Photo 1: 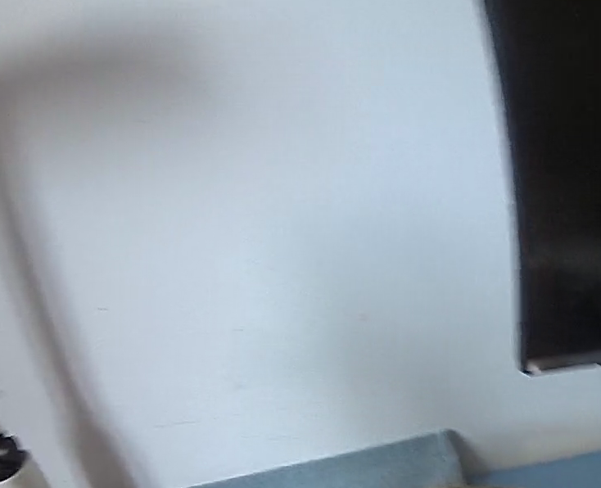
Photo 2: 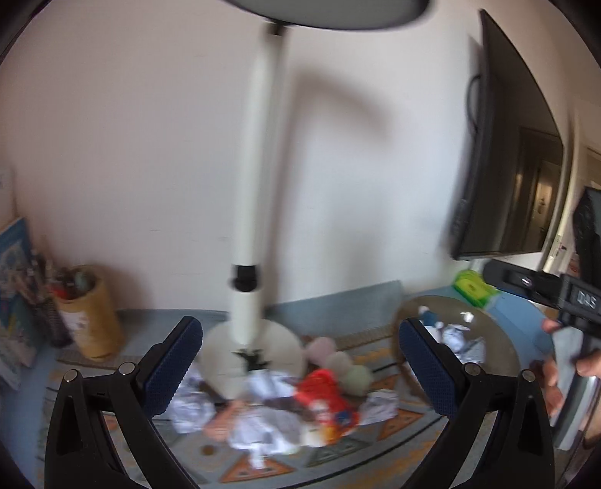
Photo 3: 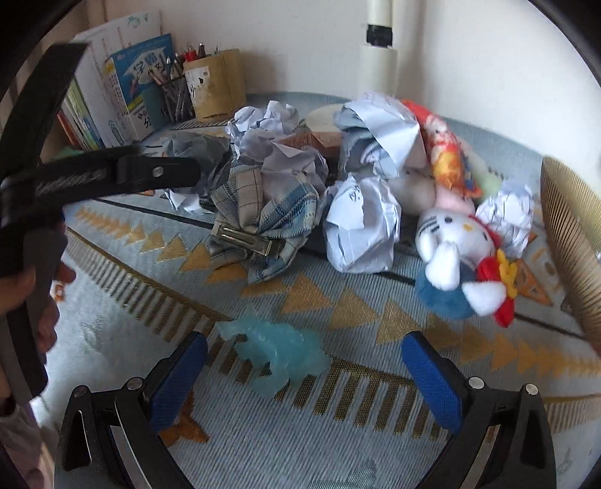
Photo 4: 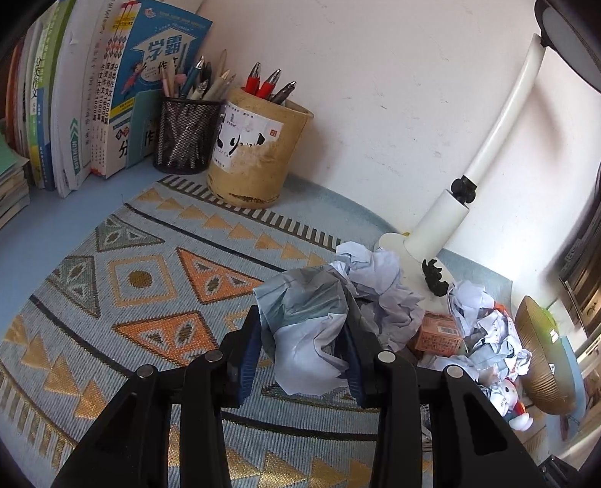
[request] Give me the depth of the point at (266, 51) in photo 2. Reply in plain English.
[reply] In camera coordinates, the point at (266, 51) in photo 2 has a depth of 7.0 inches.
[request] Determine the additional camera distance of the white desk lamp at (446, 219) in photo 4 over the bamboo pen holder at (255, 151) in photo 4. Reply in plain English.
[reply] The distance from the camera to the white desk lamp at (446, 219) in photo 4 exceeds that to the bamboo pen holder at (255, 151) in photo 4 by 1.6 inches.
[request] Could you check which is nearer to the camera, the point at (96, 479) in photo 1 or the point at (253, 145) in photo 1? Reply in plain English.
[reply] Between the point at (96, 479) in photo 1 and the point at (253, 145) in photo 1, the one more in the foreground is the point at (253, 145) in photo 1.
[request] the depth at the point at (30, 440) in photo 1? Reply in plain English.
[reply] The scene depth at the point at (30, 440) in photo 1 is 15.8 inches.
